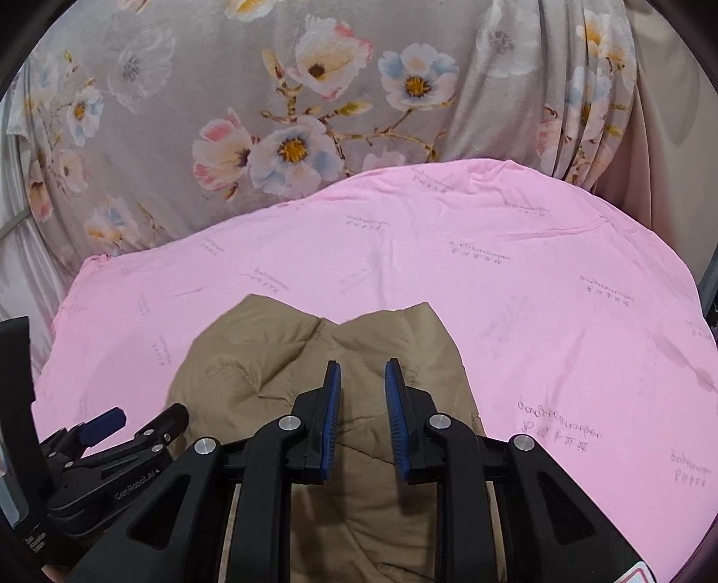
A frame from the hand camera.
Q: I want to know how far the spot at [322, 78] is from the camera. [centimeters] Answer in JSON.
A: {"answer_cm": 43}
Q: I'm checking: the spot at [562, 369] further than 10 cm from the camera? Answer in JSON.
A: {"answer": true}
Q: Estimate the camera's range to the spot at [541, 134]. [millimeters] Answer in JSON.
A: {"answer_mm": 472}
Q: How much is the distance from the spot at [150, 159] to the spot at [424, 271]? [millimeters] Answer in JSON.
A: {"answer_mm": 700}
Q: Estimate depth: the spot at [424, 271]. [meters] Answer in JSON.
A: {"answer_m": 0.38}
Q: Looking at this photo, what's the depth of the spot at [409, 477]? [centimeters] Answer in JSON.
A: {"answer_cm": 6}
